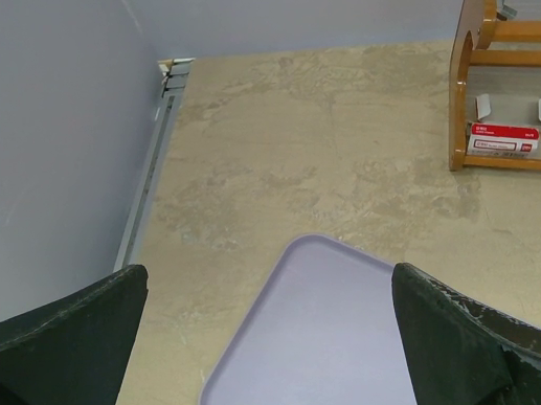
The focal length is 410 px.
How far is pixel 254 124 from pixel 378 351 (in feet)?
1.090

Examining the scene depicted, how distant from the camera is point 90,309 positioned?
10.6 centimetres

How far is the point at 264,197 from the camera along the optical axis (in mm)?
495

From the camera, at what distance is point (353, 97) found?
0.551 metres

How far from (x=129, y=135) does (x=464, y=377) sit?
57.2 cm

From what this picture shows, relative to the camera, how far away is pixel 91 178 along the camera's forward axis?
506mm

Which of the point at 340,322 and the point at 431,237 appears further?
the point at 431,237

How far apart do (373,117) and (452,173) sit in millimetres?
127

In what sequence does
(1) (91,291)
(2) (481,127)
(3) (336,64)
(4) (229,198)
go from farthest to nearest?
1. (3) (336,64)
2. (4) (229,198)
3. (2) (481,127)
4. (1) (91,291)

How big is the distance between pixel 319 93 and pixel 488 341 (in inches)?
20.58

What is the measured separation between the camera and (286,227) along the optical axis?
1.535 feet

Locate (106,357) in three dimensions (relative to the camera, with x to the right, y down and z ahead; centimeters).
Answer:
(-4.6, 4.3, 11.5)

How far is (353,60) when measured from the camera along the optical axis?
0.589 metres

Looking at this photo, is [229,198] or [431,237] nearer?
[431,237]

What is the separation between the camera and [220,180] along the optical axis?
0.523 metres

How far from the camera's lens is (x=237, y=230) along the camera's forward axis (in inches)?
18.84

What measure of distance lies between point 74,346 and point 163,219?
1.372 ft

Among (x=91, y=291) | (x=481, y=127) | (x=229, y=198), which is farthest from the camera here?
(x=229, y=198)

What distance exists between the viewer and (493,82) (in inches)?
19.89

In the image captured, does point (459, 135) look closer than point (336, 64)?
Yes

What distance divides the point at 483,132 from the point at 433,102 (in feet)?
0.345

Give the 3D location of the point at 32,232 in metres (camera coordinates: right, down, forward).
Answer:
(-0.237, 0.030, 0.415)

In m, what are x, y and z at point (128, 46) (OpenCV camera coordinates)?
(-0.206, -0.226, 0.597)
